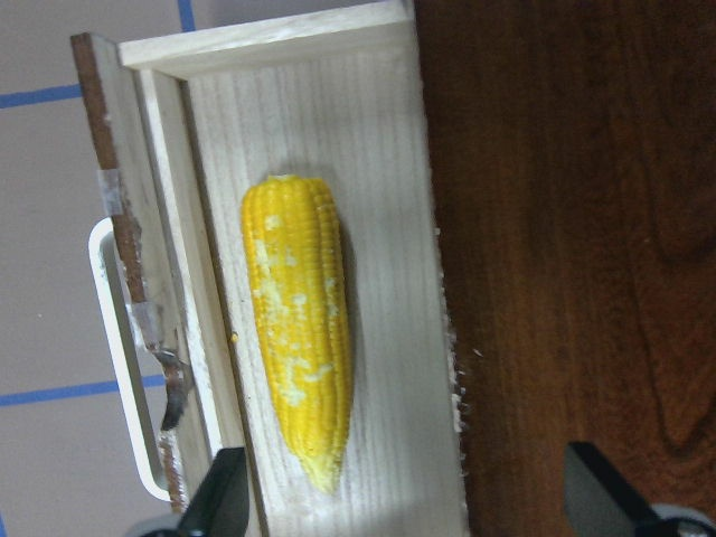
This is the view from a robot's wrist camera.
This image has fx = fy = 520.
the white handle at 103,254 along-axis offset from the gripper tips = 5 inches.
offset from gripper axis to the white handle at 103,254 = 6 inches to the left, then 2 inches up.
